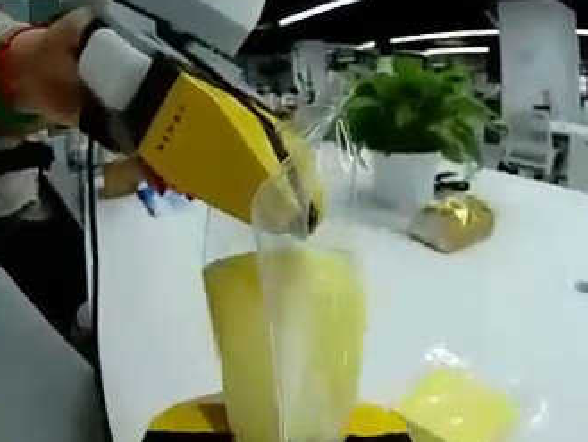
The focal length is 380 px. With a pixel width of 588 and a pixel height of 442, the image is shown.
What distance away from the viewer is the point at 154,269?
0.614m

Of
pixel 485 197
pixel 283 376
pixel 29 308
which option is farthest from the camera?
pixel 485 197

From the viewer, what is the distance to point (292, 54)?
16.605 feet

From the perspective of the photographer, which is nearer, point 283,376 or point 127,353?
point 283,376

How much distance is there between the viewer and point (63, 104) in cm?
17.5

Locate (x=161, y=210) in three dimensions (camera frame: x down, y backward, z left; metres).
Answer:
(-0.030, -0.956, 0.349)

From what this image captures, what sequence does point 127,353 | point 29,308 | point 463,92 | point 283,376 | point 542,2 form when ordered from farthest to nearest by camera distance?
point 542,2
point 463,92
point 127,353
point 29,308
point 283,376

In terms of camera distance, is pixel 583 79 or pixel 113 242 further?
pixel 583 79

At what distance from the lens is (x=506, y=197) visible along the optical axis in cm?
86.4

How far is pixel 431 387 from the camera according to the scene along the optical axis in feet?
0.880

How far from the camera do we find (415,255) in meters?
0.596

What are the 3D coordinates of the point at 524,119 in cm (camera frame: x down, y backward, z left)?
(-93.9, -289.7, -210.6)

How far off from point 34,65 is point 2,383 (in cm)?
23.8

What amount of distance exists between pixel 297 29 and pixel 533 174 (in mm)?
3893

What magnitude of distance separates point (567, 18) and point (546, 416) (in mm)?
5746

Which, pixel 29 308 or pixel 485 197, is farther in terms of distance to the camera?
pixel 485 197

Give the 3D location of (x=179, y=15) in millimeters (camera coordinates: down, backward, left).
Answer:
(-94, -149, 51)

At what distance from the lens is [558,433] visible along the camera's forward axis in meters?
0.227

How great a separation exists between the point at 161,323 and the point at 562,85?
5.465 m

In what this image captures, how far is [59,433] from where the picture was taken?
0.771 ft

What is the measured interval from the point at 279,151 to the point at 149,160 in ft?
0.120

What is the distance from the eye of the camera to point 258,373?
0.258ft

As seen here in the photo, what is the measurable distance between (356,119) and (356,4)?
496.9 centimetres
